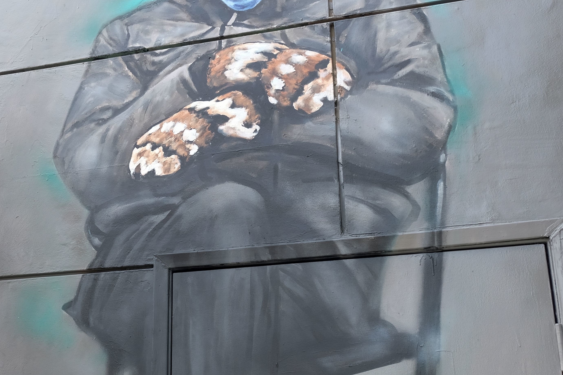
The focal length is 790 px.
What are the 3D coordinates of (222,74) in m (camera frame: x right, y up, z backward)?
(-0.30, 0.56, -3.96)

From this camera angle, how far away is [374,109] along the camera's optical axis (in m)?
3.75

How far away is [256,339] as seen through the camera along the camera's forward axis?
3.43m

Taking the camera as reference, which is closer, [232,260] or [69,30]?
[232,260]

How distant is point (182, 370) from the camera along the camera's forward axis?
3.44 metres

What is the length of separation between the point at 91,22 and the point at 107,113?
0.59m

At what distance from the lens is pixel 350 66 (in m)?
3.86

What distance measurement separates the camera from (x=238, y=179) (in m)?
3.74

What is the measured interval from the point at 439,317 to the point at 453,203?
0.51 metres

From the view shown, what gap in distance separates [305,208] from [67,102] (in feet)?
4.70

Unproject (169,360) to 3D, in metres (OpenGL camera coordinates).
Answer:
(-0.50, -0.78, -3.46)

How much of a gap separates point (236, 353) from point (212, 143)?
1.04 metres

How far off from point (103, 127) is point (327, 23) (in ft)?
4.04

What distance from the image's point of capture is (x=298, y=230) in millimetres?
3607

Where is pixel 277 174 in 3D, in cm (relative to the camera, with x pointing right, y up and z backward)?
(-3, 6, -371)

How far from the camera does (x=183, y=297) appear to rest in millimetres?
3565

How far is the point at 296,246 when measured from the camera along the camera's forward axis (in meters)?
3.52

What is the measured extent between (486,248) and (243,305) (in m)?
1.04

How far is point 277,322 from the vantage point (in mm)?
3436
